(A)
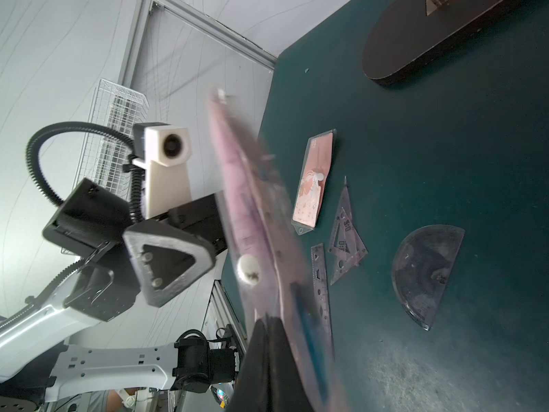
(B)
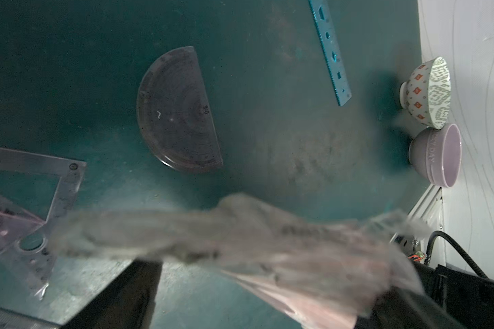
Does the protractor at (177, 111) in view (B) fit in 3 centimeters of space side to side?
no
